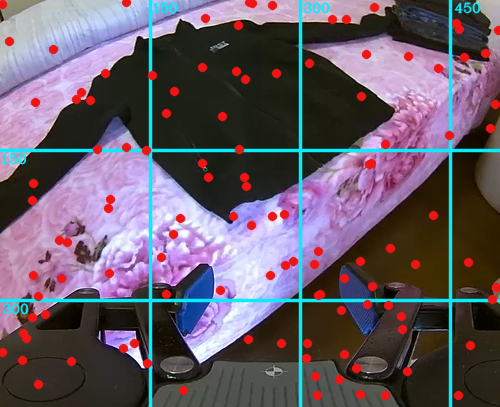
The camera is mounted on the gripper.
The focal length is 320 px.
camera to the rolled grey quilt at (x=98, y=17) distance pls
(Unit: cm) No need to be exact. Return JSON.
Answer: {"estimate_cm": 81}
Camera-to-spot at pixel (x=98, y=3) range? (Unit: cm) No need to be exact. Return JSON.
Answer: {"estimate_cm": 85}
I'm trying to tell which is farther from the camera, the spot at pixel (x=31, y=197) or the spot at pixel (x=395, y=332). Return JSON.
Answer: {"estimate": "spot at pixel (x=31, y=197)"}
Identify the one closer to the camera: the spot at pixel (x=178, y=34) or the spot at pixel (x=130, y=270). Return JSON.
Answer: {"estimate": "spot at pixel (x=130, y=270)"}
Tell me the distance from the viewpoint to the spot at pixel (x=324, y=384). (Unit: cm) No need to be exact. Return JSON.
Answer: {"estimate_cm": 5}
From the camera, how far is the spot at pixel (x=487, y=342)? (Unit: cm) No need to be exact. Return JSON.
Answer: {"estimate_cm": 6}
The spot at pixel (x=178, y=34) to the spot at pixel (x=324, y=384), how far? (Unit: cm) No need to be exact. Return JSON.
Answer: {"estimate_cm": 98}
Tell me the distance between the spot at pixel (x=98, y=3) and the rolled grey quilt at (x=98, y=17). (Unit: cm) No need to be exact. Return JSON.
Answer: {"estimate_cm": 9}
